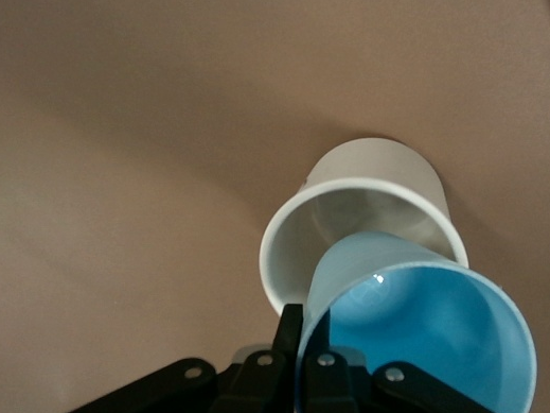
fingertips to the blue cup seen at [424, 333] (centimetres) = 6.4
